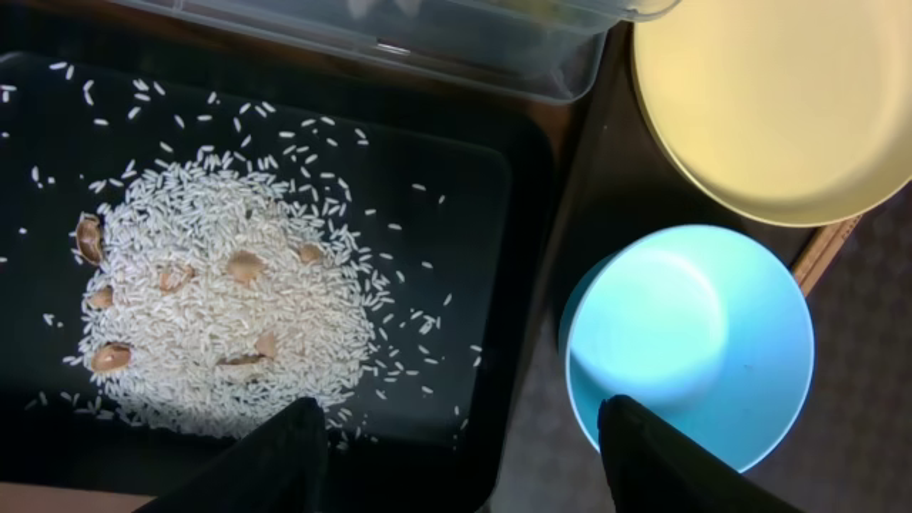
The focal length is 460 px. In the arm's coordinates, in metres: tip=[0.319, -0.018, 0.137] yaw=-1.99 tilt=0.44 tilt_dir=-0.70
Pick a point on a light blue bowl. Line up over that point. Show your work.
Light blue bowl: at (688, 332)
Spot straight below the gripper: (419, 314)
Gap right in the picture ≈ 0.147 m
Gap up in the picture ≈ -0.011 m
Picture right, in the arm's axes = (cos(yaw), sin(yaw)) = (cos(-1.99), sin(-1.99)) = (-0.407, -0.913)
Picture up, in the arm's axes = (-sin(yaw), cos(yaw)) = (0.913, -0.407)
Move = gap right · picture right + gap up · picture up = 0.147 · (-0.407, -0.913) + (-0.011) · (0.913, -0.407) = (-0.070, -0.130) m
New position = tip + move = (0.319, -0.018) + (-0.070, -0.130) = (0.249, -0.148) m
Distance to move = √((-0.070)² + (-0.130)²) = 0.148 m
Already lined up (within 0.02 m)? 0.148 ≥ 0.02, so no
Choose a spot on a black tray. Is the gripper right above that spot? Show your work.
Black tray: at (460, 148)
Spot straight below the gripper: (419, 314)
Gap right in the picture ≈ 0.020 m
Gap up in the picture ≈ 0.086 m
Picture right, in the arm's axes = (cos(yaw), sin(yaw)) = (cos(-1.99), sin(-1.99)) = (-0.407, -0.913)
Picture up, in the arm's axes = (-sin(yaw), cos(yaw)) = (0.913, -0.407)
Move = gap right · picture right + gap up · picture up = 0.020 · (-0.407, -0.913) + 0.086 · (0.913, -0.407) = (0.070, -0.053) m
New position = tip + move = (0.319, -0.018) + (0.070, -0.053) = (0.389, -0.071) m
Distance to move = √(0.070² + (-0.053)²) = 0.088 m
Lined up (within 0.02 m)? 0.088 ≥ 0.02, so no
